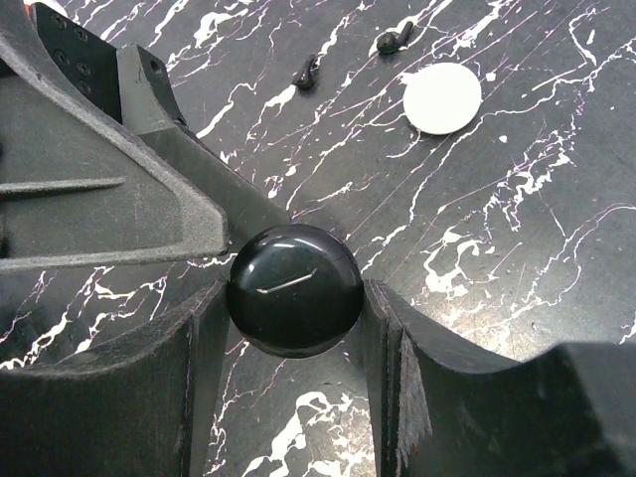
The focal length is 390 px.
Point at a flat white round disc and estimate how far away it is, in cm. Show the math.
Position in the image: (441, 98)
Opposite edges: (402, 100), (481, 97)
Apparent span = √((481 - 402)² + (100 - 97)²) = 79 px
Actual span ≈ 5.0 cm
Distance from the camera = focal length · actual span / apparent span = 390 · 5.0 / 79 = 24.7 cm
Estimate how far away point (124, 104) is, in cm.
17.7
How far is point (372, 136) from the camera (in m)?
0.28
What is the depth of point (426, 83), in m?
0.26
